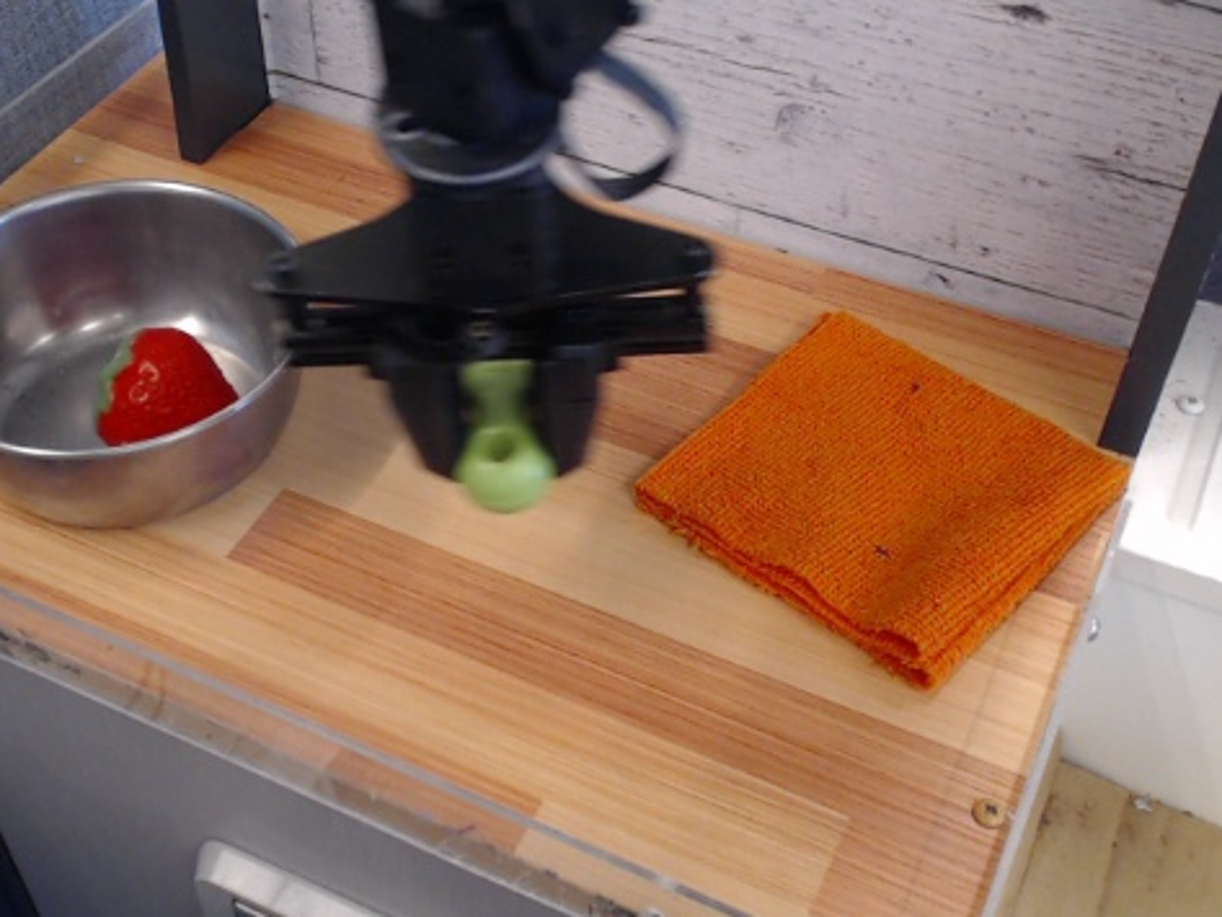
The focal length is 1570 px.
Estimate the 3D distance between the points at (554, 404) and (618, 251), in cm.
4.1
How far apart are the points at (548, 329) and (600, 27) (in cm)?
8.1
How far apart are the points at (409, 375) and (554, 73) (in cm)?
9.3
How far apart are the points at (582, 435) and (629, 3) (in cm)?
11.2
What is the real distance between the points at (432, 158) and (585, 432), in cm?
9.6
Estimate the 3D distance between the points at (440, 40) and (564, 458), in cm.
12.9
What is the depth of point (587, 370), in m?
0.367
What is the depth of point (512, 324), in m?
0.370
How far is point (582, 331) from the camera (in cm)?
36.3
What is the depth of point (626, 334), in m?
0.371
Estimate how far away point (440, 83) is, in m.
0.306
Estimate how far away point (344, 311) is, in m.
0.376
